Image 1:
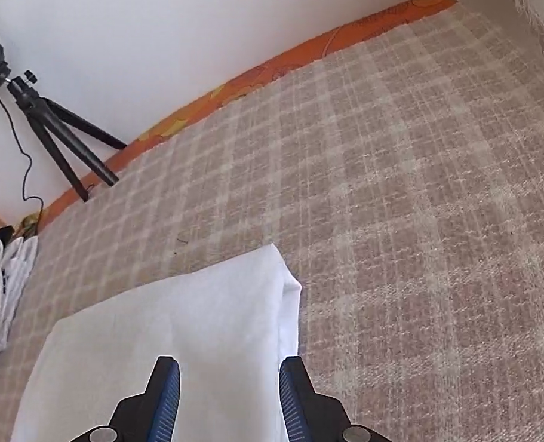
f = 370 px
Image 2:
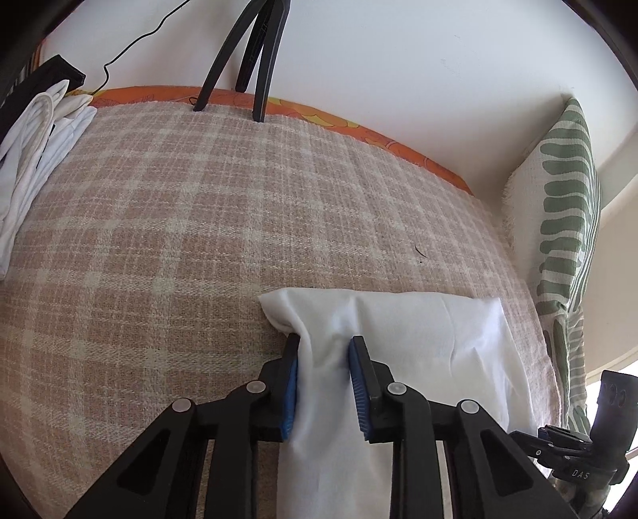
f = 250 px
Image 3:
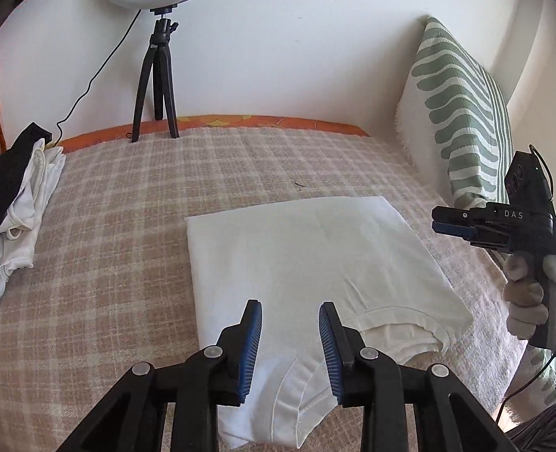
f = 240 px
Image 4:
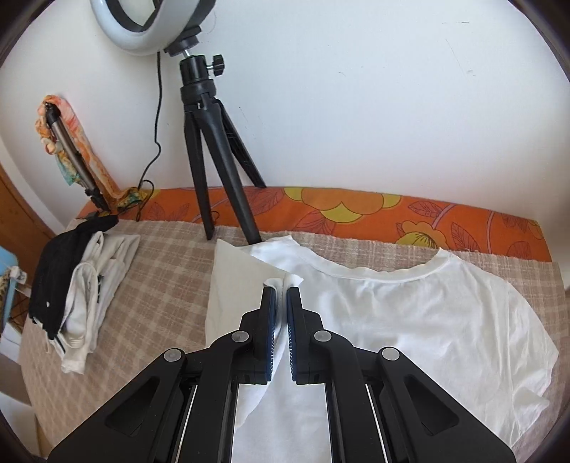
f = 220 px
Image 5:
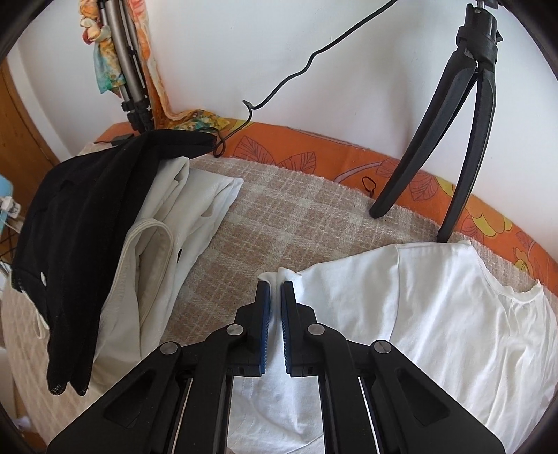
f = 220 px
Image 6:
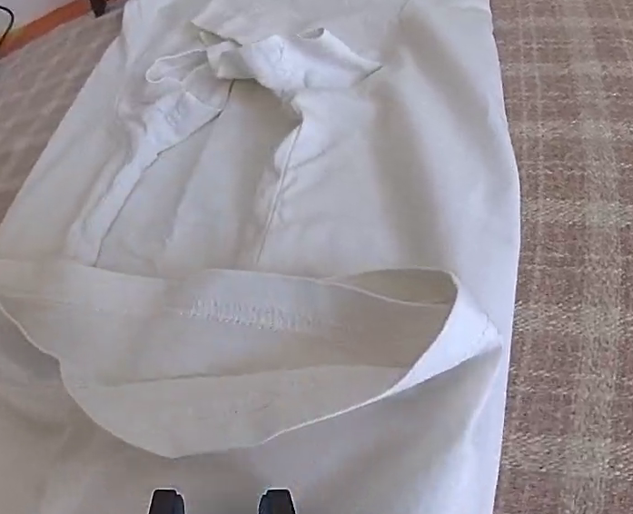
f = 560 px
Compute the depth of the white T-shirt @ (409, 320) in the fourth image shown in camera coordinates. around 16.2 cm
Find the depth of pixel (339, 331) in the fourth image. around 17.2 cm
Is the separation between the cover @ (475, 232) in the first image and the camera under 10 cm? no
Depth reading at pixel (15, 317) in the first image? around 41.4 cm
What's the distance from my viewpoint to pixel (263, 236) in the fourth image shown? around 24.9 cm
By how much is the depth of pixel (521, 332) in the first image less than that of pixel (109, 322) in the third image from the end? 8.5 cm
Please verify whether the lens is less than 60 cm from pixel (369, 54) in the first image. yes
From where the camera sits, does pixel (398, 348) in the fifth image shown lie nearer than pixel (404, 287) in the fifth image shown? yes
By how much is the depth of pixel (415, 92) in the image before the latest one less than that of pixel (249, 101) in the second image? 11.2 cm
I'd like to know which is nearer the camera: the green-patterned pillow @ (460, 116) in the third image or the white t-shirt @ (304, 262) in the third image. the white t-shirt
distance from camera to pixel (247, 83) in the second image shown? around 24.7 cm
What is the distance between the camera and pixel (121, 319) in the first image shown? around 22.7 cm
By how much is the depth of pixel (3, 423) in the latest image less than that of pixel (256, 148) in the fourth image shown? 10.5 cm
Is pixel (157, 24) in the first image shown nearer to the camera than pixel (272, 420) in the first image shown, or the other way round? pixel (272, 420) in the first image shown
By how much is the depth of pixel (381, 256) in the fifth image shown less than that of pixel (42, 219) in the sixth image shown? 10.2 cm
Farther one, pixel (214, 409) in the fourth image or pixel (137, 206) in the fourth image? pixel (137, 206) in the fourth image
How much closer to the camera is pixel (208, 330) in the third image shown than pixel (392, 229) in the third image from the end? 8.5 cm
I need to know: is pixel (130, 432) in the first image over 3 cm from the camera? yes
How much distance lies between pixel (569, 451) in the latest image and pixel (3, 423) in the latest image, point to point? around 17.4 cm
